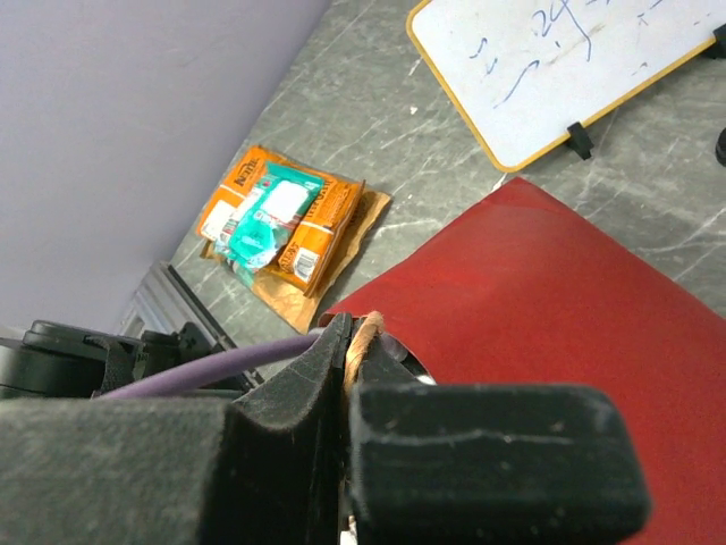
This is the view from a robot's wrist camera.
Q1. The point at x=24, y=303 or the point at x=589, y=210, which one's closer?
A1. The point at x=589, y=210

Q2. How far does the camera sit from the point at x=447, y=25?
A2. Roughly 478 mm

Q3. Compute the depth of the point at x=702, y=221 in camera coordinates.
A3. Roughly 401 mm

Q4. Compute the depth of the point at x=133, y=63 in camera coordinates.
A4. Roughly 684 mm

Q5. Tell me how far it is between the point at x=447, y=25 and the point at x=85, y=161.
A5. Roughly 591 mm

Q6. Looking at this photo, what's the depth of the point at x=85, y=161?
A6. Roughly 704 mm

